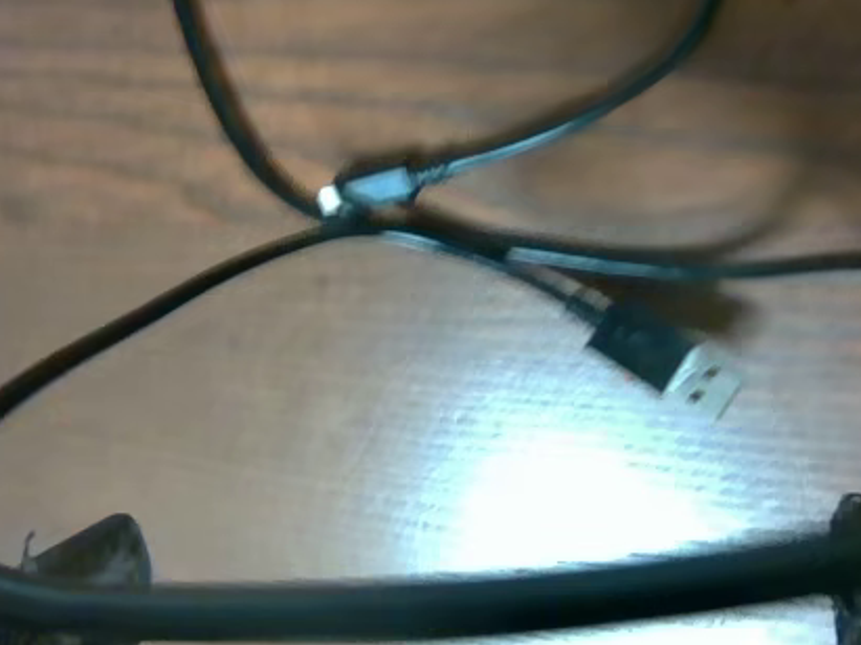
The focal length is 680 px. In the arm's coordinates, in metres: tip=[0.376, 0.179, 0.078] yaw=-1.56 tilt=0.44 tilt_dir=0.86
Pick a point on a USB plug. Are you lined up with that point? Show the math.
USB plug: pixel (683, 369)
Where the gripper would land: (582, 421)
Offset right in the image ≈ 0.025 m
Offset up in the image ≈ 0.017 m
Image right, in the arm's axes = (cos(yaw), sin(yaw)) = (cos(-1.56), sin(-1.56)) = (0.011, -1.000)
Image up, in the arm's axes = (-sin(yaw), cos(yaw)) = (1.000, 0.011)
Move = offset right × image right + offset up × image up = 0.025 × (0.011, -1.000) + 0.017 × (1.000, 0.011) = (0.017, -0.025) m
Target = tip + move = (0.376, 0.179) + (0.017, -0.025) = (0.393, 0.154) m
Distance to move = √(0.017² + (-0.025)²) = 0.030 m
Lined up (within 0.02 m)? 0.030 ≥ 0.02, so no
